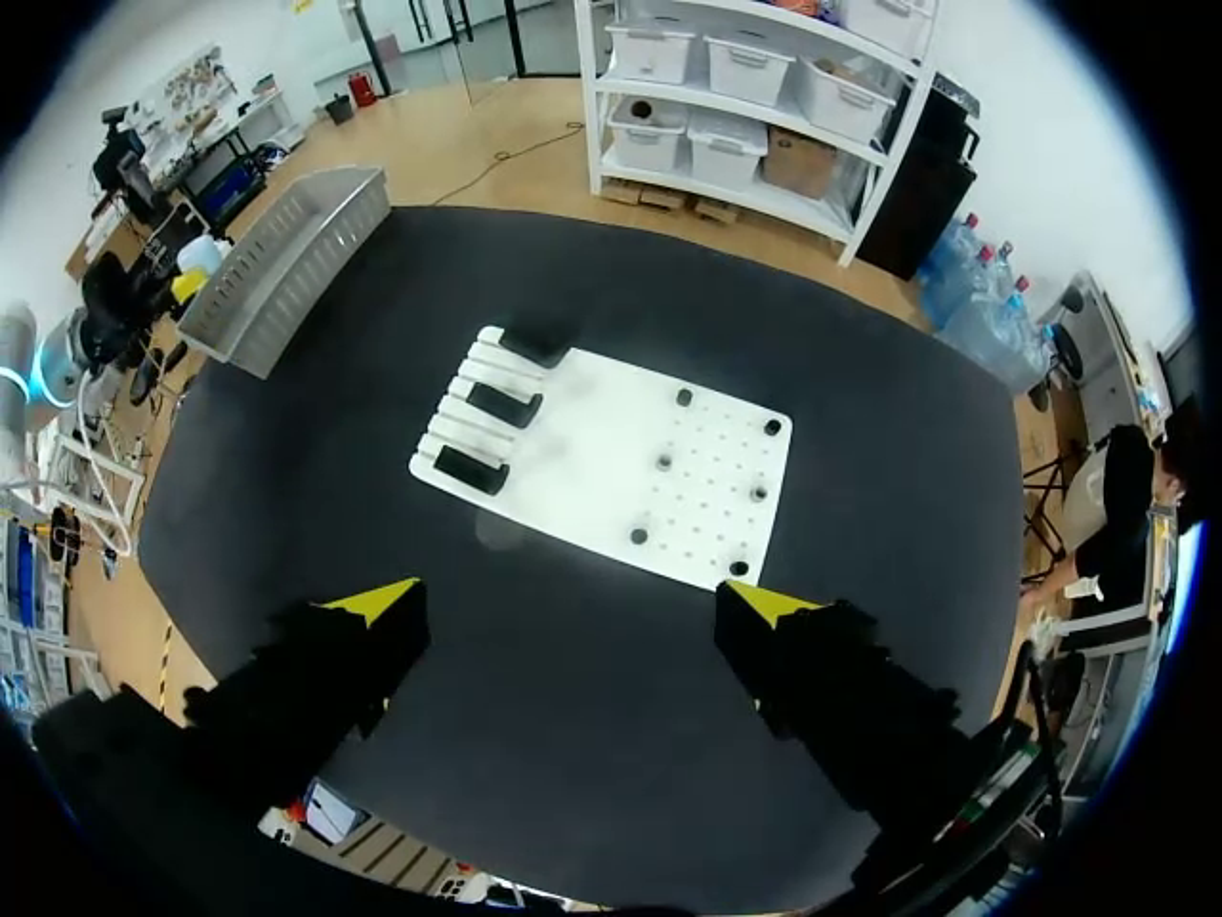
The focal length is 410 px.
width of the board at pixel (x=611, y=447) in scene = 15.8 cm.
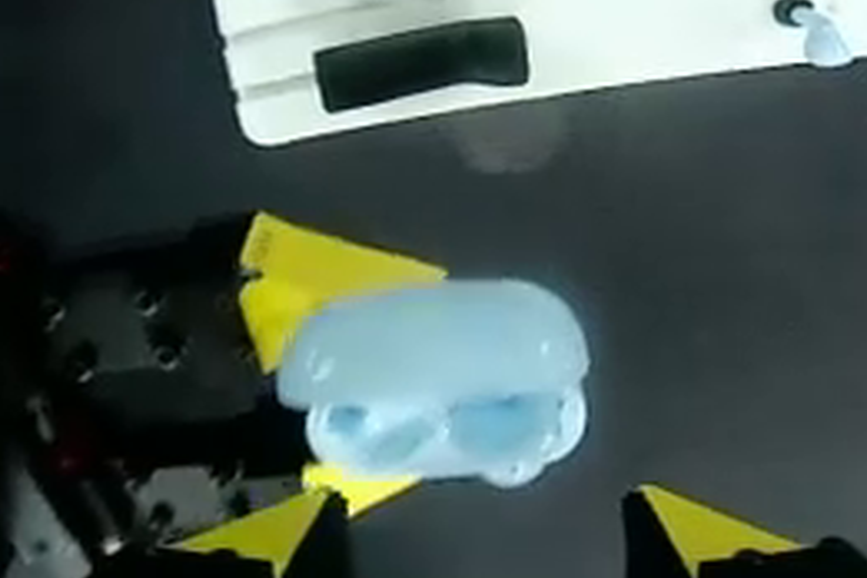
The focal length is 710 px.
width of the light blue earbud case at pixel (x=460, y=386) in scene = 4.7 cm.
